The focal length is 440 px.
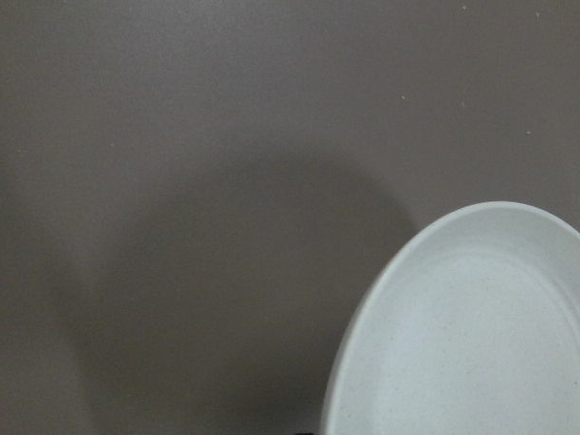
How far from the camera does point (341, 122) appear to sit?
10.55 inches

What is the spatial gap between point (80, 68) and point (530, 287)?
0.246 m

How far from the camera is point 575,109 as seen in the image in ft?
1.204

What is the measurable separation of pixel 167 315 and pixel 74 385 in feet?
0.168

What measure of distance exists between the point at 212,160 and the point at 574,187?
304 mm

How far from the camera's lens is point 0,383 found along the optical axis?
0.191 metres

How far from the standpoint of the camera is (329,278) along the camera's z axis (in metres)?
0.260

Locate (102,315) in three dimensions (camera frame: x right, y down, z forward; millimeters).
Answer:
(-88, 46, 209)

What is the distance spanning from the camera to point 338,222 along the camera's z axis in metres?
0.264

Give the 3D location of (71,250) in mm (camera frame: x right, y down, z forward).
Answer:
(-101, 15, 204)

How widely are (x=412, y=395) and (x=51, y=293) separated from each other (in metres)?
0.168

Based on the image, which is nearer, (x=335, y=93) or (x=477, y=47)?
(x=335, y=93)

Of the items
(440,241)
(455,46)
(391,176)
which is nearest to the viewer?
(440,241)

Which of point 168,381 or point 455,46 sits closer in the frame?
point 168,381

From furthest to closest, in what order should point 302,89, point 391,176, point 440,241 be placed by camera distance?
point 391,176 → point 302,89 → point 440,241

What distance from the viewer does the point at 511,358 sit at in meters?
0.220

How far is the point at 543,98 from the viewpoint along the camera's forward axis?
34.9 cm

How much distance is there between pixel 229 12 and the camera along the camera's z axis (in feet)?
0.788

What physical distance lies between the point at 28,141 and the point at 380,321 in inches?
6.86

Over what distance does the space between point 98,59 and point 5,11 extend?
0.136ft

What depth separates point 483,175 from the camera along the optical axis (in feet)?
1.045

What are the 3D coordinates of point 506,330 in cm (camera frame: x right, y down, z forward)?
(10.8, 5.6, 22.1)

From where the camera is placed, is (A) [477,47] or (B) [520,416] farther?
(A) [477,47]
